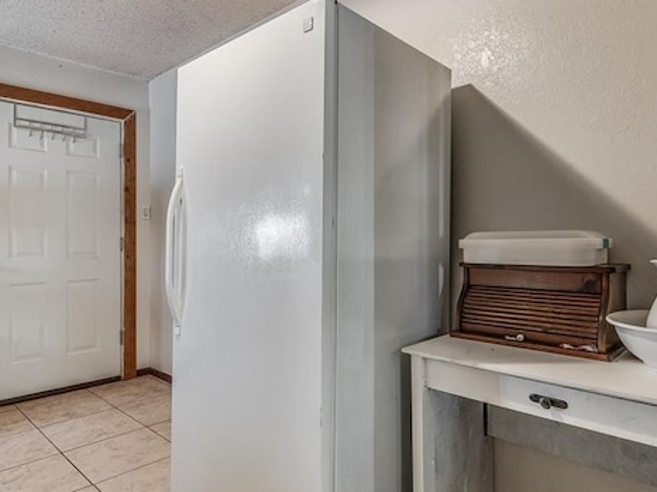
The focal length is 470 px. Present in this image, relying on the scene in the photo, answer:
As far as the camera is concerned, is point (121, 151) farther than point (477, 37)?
Yes

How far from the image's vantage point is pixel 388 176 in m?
1.55

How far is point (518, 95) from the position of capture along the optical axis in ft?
5.88

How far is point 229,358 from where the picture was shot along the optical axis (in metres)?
1.63

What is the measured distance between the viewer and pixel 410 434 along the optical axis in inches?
65.1

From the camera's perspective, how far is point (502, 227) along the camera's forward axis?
1.84 metres

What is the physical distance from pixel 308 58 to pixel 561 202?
1.04 m

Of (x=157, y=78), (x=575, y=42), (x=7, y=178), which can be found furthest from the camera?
(x=157, y=78)

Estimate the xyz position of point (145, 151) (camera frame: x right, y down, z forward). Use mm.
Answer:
(-1549, -803, 3922)

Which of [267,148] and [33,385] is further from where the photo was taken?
[33,385]

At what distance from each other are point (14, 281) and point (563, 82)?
3.54 m

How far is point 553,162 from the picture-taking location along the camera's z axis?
1708 millimetres

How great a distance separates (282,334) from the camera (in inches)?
57.2

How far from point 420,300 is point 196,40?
2507 mm

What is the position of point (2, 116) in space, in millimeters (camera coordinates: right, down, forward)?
(-2257, -898, 3189)

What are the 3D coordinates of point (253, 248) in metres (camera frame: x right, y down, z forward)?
(-0.25, 0.01, 1.55)

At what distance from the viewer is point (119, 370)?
3812mm

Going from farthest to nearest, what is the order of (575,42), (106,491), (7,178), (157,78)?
(157,78), (7,178), (106,491), (575,42)

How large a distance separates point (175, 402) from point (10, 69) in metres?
2.81

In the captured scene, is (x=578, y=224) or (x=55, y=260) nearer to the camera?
(x=578, y=224)

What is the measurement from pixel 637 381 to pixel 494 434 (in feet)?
2.48

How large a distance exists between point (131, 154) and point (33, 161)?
718 millimetres

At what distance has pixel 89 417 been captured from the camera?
301cm
